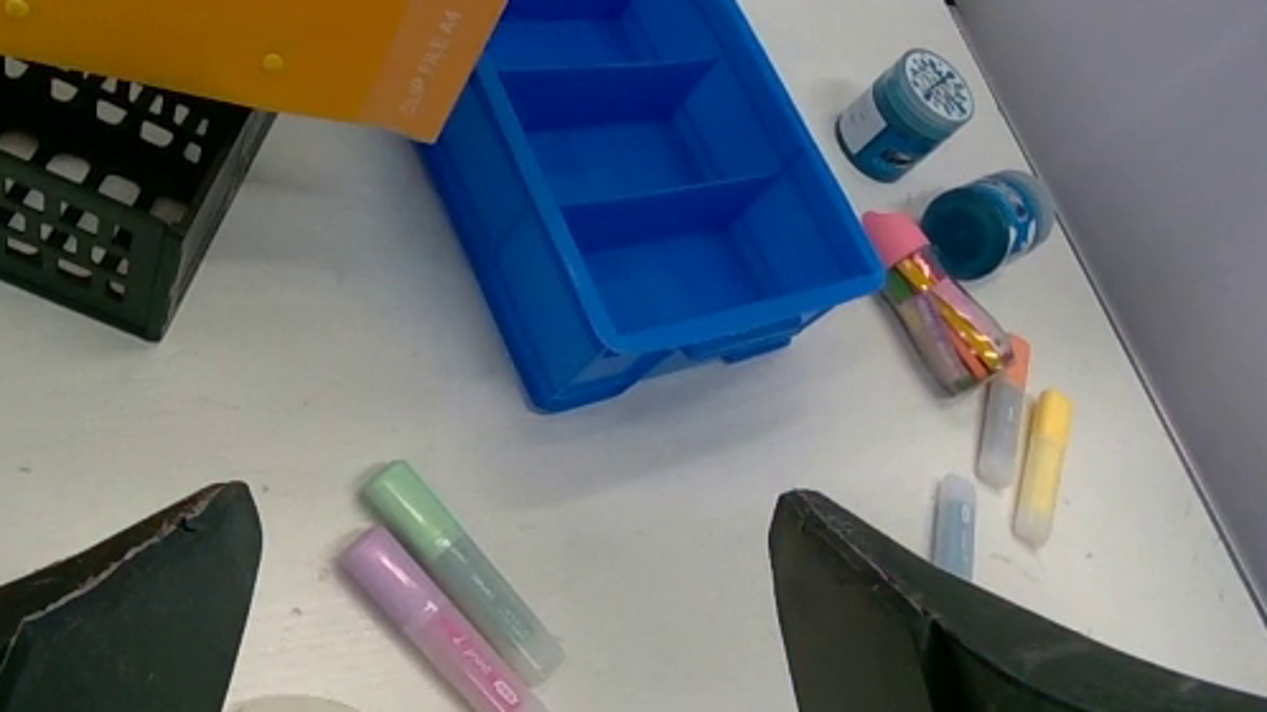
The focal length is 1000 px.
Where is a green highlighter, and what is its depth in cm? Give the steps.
Location: (398, 494)
Endpoints: (379, 474), (550, 673)
Apparent size = sqrt((550 - 379)^2 + (673 - 474)^2) = 262 px
Real size: about 11.6 cm
Depth = focal length * real size / apparent size = 1000 * 11.6 / 262 = 44.3 cm
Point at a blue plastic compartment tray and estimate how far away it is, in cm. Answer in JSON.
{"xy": [629, 156], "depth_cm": 61.0}
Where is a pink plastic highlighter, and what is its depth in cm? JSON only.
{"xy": [403, 591], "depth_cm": 42.4}
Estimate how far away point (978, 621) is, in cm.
9.1
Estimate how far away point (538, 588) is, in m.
0.471
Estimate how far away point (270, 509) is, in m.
0.432
